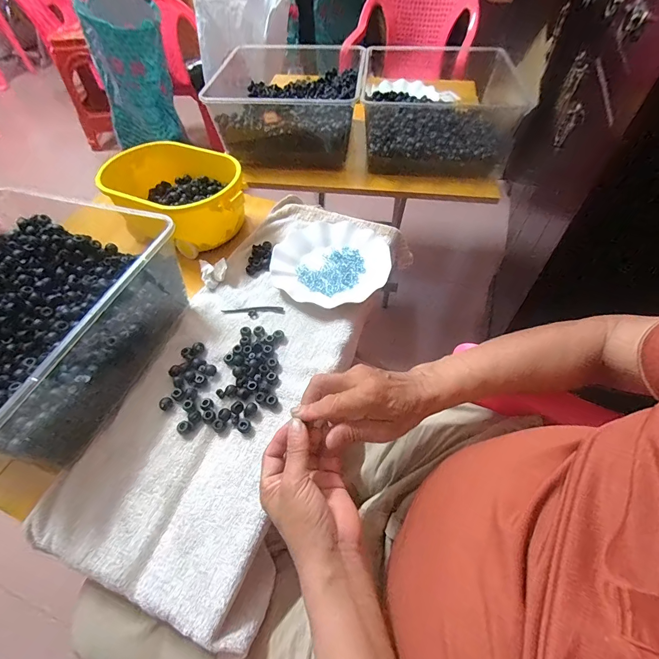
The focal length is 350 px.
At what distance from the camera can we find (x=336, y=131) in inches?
27.42

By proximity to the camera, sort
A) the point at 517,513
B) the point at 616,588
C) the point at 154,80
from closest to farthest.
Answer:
the point at 616,588, the point at 517,513, the point at 154,80

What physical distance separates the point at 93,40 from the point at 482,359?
5.243 feet

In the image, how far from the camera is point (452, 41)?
4.806ft

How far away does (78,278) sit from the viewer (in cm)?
47.0

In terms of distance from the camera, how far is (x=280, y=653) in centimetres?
34.1

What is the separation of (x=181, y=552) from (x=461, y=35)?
1.86 meters

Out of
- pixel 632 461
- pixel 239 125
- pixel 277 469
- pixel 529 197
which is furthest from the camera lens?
pixel 529 197

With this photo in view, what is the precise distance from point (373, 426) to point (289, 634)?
222 millimetres

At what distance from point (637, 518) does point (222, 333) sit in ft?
1.50

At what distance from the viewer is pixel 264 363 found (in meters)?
0.46

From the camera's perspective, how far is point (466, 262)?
1610 millimetres

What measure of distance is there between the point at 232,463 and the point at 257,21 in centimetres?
161.9

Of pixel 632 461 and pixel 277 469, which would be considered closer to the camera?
pixel 632 461

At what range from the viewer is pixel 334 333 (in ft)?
1.64

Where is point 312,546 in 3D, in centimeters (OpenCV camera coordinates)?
(-1.4, 17.7, 29.1)

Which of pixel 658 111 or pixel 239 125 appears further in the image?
pixel 239 125

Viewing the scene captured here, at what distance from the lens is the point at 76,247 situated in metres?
0.49

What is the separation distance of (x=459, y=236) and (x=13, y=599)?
1.80 meters

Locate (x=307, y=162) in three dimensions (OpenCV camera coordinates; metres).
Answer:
(-0.051, -0.387, 0.823)

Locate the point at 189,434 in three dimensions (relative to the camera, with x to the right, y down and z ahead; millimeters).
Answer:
(-165, 123, 418)

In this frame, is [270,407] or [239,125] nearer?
[270,407]

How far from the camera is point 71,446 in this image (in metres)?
0.39
